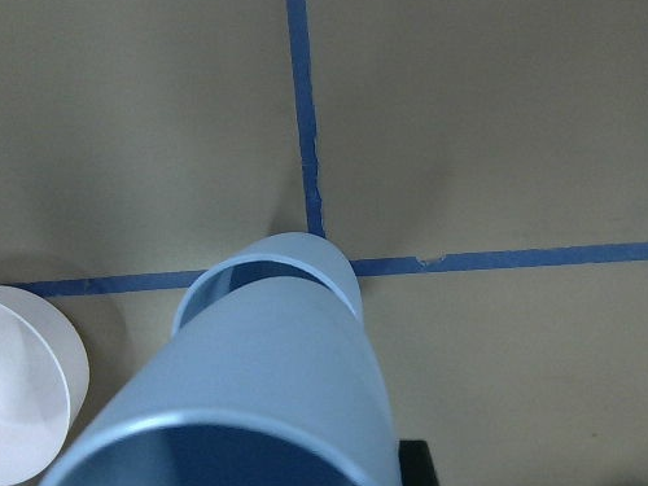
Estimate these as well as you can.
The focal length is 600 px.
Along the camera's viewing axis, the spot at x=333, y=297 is 7.9 inches out.
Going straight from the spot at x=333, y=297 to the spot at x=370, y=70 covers 6.2 inches.
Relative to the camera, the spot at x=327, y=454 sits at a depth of 4.5 inches.
